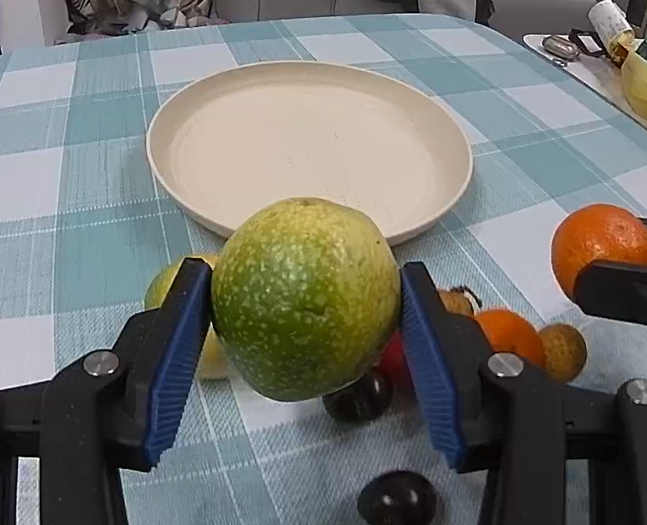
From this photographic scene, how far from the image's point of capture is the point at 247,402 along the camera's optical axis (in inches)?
7.41

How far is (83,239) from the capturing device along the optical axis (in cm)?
23.6

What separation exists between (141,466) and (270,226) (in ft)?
0.200

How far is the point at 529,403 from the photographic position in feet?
0.251

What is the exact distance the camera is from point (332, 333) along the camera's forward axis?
0.337ft

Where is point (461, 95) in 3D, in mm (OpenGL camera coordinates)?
(123, 142, -389)

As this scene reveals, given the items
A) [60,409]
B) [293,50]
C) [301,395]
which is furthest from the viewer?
[293,50]

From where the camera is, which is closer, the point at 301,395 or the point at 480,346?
the point at 480,346

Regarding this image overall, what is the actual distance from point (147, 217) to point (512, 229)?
0.211 m

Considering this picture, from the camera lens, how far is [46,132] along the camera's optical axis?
0.974ft

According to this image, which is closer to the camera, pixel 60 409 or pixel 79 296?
pixel 60 409

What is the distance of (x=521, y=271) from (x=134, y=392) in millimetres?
222

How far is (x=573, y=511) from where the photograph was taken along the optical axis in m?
0.158

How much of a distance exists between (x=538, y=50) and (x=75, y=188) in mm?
788

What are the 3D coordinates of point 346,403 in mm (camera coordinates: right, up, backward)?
(9, -53, -174)

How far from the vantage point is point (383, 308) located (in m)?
0.109

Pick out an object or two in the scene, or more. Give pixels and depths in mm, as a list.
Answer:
- green speckled fruit (304, 298): 101 mm
- plate (308, 145): 307 mm

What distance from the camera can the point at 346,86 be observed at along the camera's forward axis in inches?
13.54
